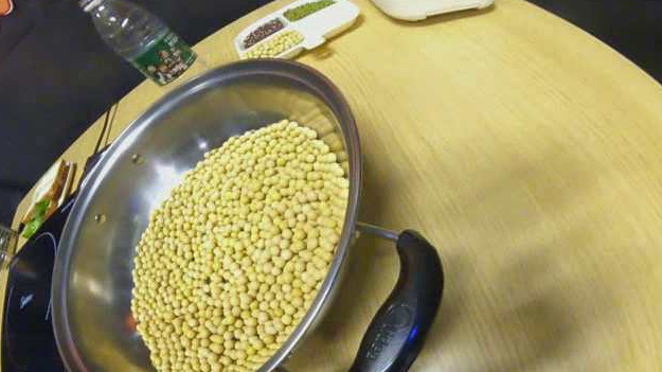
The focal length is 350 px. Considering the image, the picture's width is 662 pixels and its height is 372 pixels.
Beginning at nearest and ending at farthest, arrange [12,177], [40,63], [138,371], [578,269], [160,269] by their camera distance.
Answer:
[578,269] → [138,371] → [160,269] → [40,63] → [12,177]

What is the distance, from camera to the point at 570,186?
16.7 cm

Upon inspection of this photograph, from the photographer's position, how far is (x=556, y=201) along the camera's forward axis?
166 millimetres

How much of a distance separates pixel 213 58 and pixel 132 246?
1.206 ft

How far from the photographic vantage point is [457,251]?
0.174 meters

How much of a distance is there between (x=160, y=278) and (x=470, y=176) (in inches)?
9.34

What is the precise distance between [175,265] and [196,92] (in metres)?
0.162

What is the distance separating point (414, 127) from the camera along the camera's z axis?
0.238 meters

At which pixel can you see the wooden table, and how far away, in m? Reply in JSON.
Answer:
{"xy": [566, 166], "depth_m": 0.174}

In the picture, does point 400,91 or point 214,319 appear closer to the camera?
point 214,319

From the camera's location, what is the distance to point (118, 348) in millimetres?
189

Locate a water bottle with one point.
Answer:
[139, 41]

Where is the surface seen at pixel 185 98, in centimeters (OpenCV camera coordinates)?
(-12.0, -9.0, 26.4)

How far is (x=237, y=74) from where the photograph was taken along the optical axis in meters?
0.244

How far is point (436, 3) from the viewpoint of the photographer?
28.8cm

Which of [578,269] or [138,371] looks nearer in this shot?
[578,269]

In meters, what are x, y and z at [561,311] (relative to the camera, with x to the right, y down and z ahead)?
(0.119, 0.063, 0.131)

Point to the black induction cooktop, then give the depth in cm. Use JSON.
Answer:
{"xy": [31, 347], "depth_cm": 22.7}

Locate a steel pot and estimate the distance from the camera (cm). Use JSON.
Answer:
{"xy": [110, 209], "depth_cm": 26.4}

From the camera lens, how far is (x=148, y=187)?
0.283m

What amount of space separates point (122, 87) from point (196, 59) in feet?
1.412
